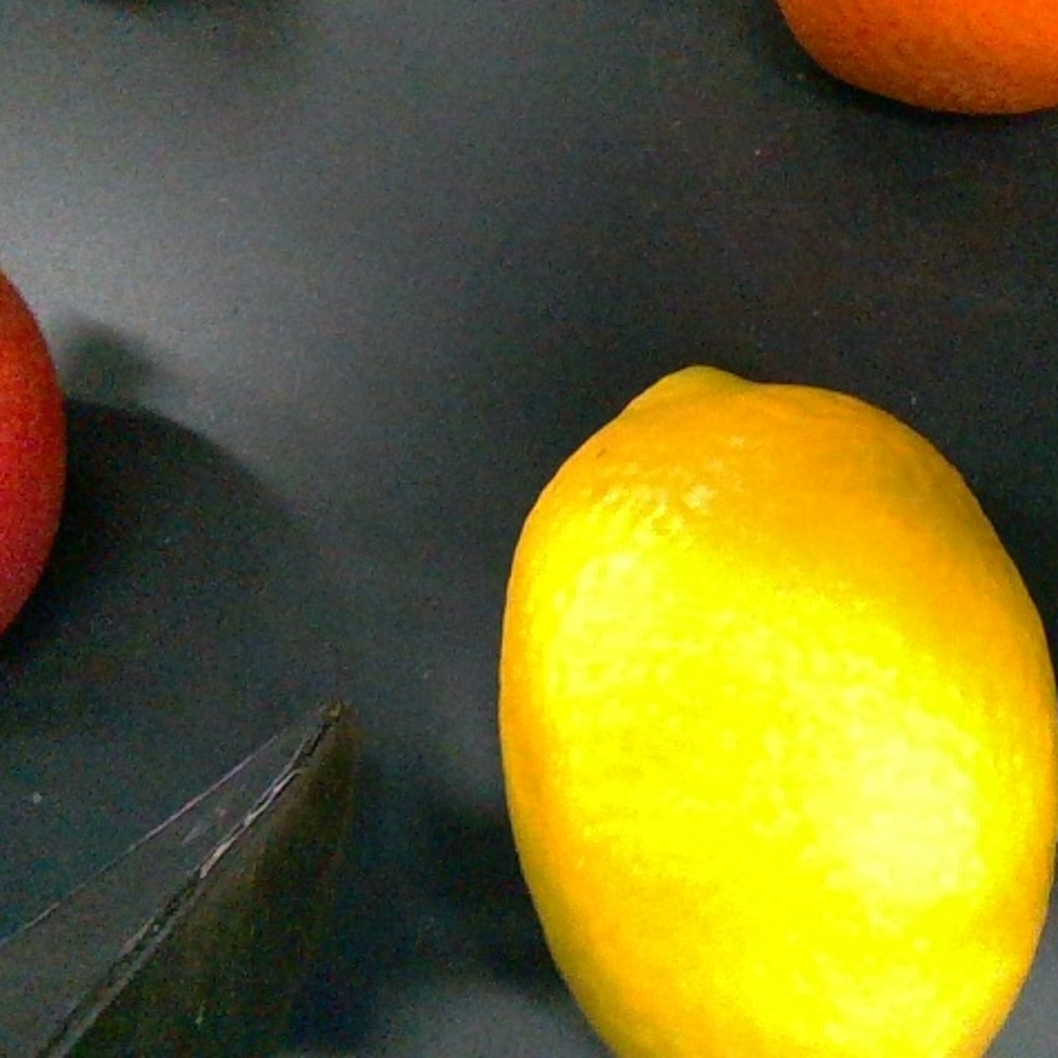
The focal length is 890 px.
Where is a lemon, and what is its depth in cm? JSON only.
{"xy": [783, 716], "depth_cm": 8.1}
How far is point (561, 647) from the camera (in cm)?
8.9
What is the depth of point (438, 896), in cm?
13.1
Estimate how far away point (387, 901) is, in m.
0.13
